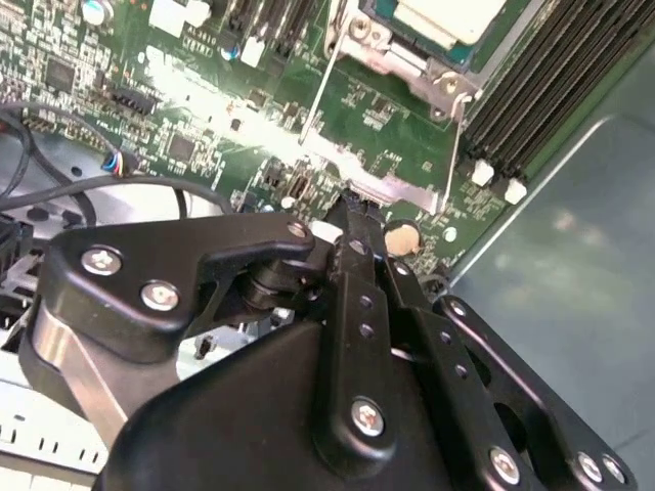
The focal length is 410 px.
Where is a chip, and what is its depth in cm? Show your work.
Pixel: (59, 76)
Edges: (46, 71), (74, 78)
Size in the image = sqrt((74 - 46)^2 + (78 - 71)^2) = 29 px
Actual size: about 1.2 cm
Distance from the camera = focal length * actual size / size in the image = 410 * 1.2 / 29 = 17.0 cm
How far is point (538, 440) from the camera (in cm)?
8.8
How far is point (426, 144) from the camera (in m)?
0.20
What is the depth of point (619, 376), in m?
0.13
